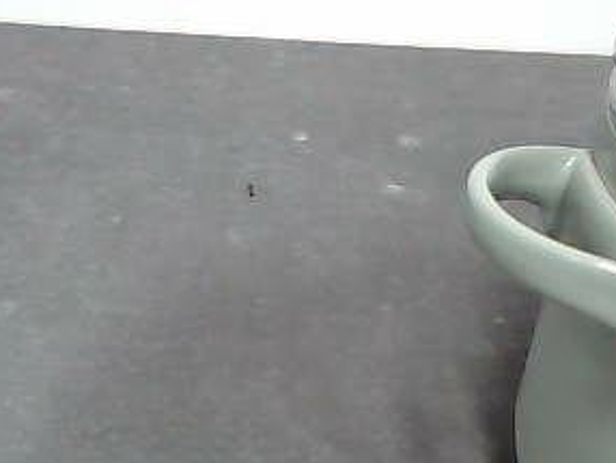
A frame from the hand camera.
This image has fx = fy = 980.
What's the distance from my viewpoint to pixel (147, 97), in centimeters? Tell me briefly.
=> The estimated depth of pixel (147, 97) from the camera is 63.2 cm.
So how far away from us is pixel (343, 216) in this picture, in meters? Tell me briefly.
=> Along the camera's viewing axis, pixel (343, 216) is 0.494 m out.
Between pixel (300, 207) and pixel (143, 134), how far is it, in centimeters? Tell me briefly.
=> The actual distance between pixel (143, 134) and pixel (300, 207) is close to 12.7 cm.
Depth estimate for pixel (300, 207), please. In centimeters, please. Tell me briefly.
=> The range from the camera to pixel (300, 207) is 50.2 cm.
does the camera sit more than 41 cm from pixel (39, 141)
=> yes
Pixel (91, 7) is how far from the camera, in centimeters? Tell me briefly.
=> Pixel (91, 7) is at a depth of 75.9 cm.
